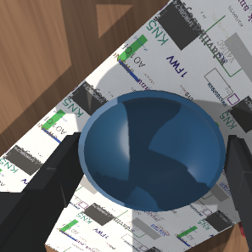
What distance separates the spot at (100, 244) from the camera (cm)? 21.0 cm.
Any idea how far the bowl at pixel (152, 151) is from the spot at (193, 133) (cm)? 2.9 cm.
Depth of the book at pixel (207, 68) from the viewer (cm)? 12.5 cm.
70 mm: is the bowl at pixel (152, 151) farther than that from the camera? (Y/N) Y.
